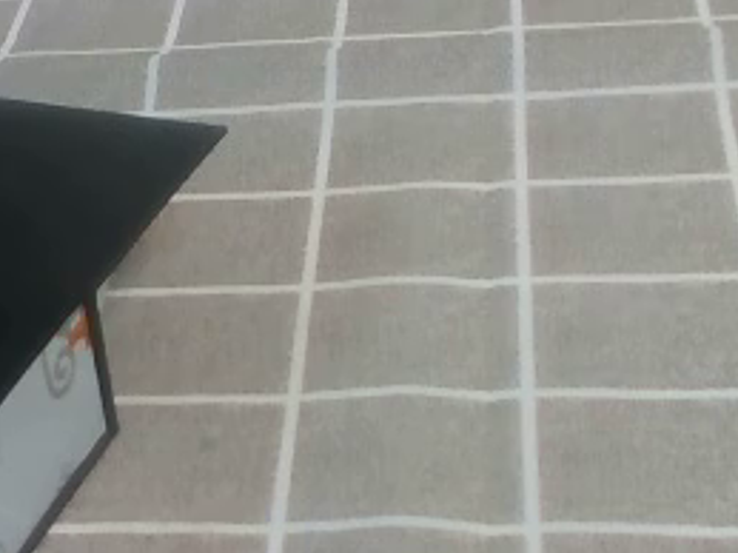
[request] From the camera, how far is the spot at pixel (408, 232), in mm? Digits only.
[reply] 440
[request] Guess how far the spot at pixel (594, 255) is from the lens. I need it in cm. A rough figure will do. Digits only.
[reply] 43
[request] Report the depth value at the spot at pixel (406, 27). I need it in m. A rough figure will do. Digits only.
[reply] 0.53
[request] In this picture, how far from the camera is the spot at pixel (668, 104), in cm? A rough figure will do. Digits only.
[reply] 48
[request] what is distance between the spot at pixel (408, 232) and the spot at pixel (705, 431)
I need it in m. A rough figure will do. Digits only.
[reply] 0.10
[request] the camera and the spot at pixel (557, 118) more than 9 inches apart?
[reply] yep
